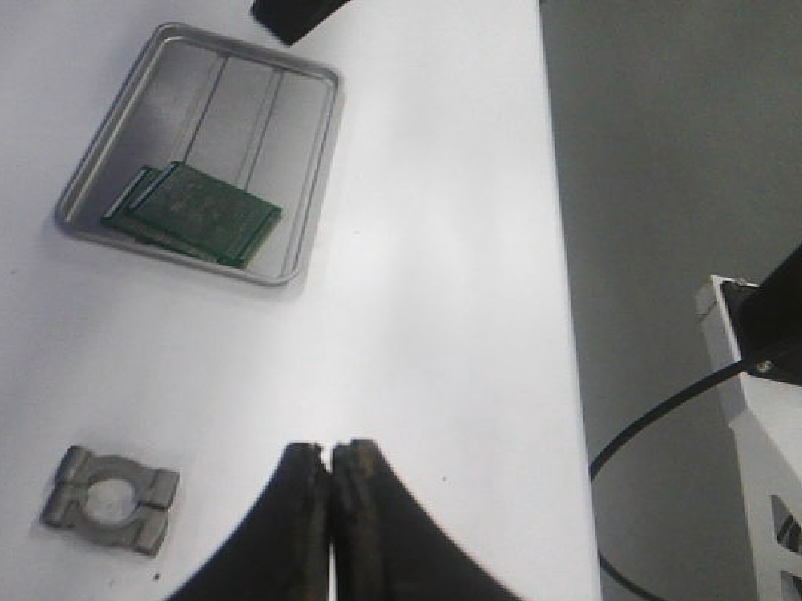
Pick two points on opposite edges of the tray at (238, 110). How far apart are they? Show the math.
Real size ~ 14.8 cm
Edge pixels: (103, 123), (323, 184)
Size in pixels = sqrt((323 - 103)**2 + (184 - 123)**2) = 228 px
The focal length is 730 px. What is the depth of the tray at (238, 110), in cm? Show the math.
Distance = focal length * real size / size in pixels = 730 * 14.8 / 228 = 47.4 cm
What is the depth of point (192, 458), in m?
0.356
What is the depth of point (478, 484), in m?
0.388
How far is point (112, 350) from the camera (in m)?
0.380
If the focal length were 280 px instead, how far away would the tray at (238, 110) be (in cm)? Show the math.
Distance = focal length * real size / size in pixels = 280 * 14.8 / 228 = 18.2 cm
